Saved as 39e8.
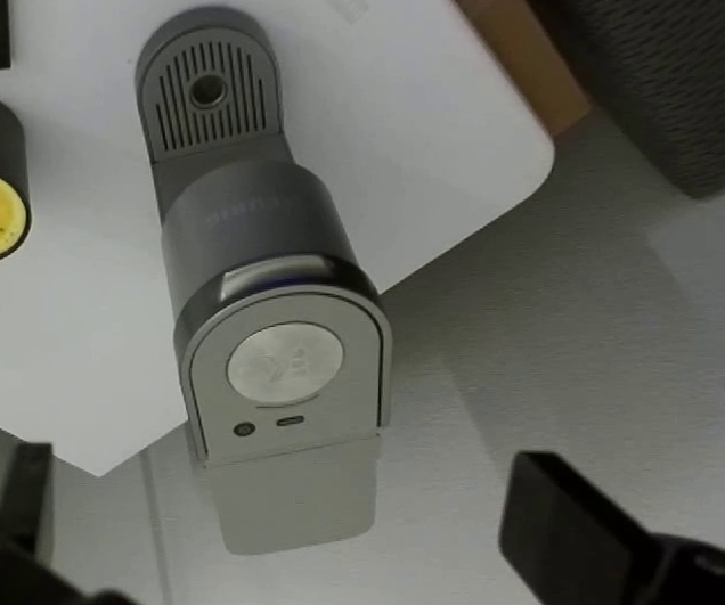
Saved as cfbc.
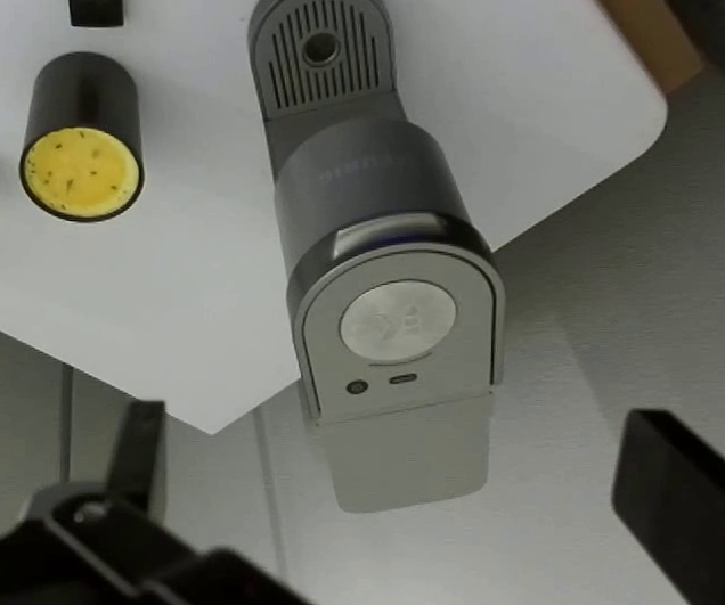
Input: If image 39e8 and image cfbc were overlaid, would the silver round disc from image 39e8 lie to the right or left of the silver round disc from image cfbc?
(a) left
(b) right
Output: a
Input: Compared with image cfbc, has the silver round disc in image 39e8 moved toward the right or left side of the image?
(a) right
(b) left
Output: b
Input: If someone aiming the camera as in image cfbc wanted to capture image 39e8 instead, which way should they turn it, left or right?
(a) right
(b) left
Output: a
